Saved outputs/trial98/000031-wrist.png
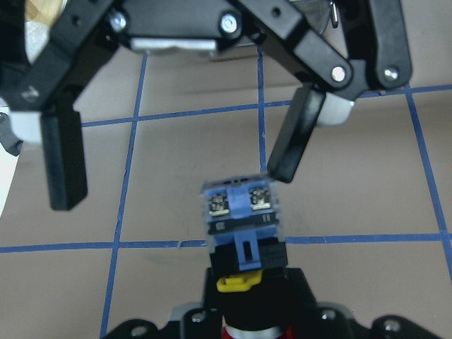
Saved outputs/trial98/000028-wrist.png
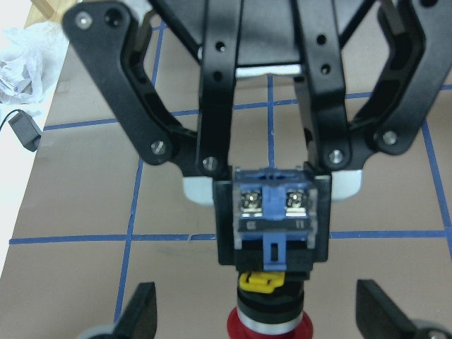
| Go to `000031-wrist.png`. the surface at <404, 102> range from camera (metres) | 0.494 |
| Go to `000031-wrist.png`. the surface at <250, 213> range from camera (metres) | 0.127 |
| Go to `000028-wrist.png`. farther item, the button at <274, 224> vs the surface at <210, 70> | button at <274, 224> |
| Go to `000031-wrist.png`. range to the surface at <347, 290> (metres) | 0.426 |
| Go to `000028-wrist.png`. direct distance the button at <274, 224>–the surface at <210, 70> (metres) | 0.069 |
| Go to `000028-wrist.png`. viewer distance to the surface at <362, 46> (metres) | 0.552 |
